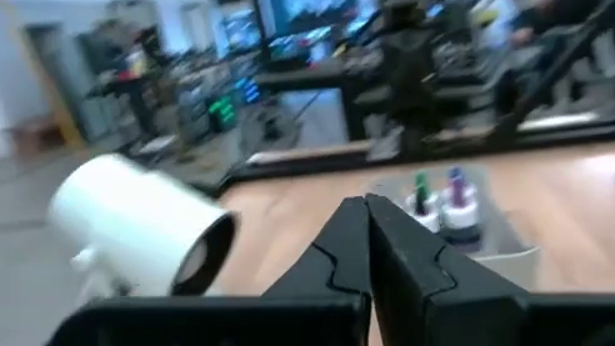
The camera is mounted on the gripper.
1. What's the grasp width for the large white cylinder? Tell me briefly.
My estimate is 101 mm.
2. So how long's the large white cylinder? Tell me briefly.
Looks like 175 mm.
